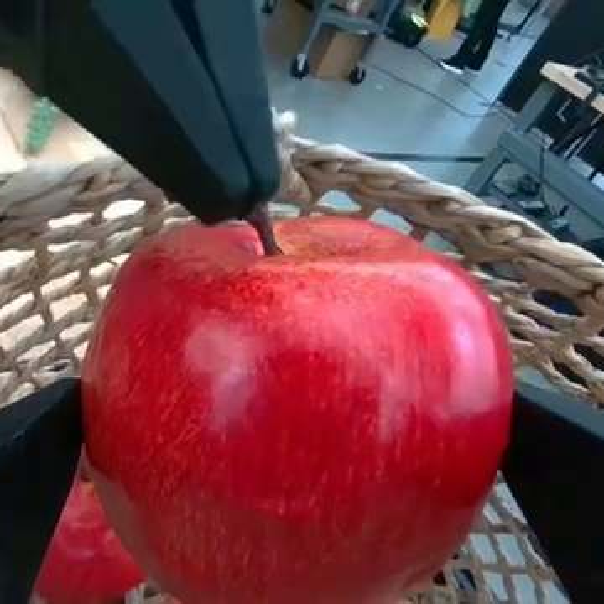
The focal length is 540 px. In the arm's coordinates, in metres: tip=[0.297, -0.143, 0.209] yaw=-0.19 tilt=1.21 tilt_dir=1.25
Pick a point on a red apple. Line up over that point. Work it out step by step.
Red apple: at (297, 403)
Going straight down, the gripper lands at: (283, 397)
Gap right in the image ≈ -0.011 m, ignoring height (the point only appears right of the landing spot because of the viewpoint)
Gap up in the image ≈ -0.022 m
Image right, in the arm's axes = (cos(yaw), sin(yaw)) = (cos(-0.19), sin(-0.19)) = (0.982, -0.189)
Image up, in the arm's axes = (-sin(yaw), cos(yaw)) = (0.189, 0.982)
Move = gap right × image right + gap up × image up = -0.011 × (0.982, -0.189) + (-0.022) × (0.189, 0.982) = (-0.015, -0.020) m
Goal = tip + move = (0.297, -0.143) + (-0.015, -0.020) = (0.282, -0.163) m
Distance to move = √((-0.015)² + (-0.020)²) = 0.025 m
Lined up before the move (within 0.02 m)? 0.025 ≥ 0.02, so no
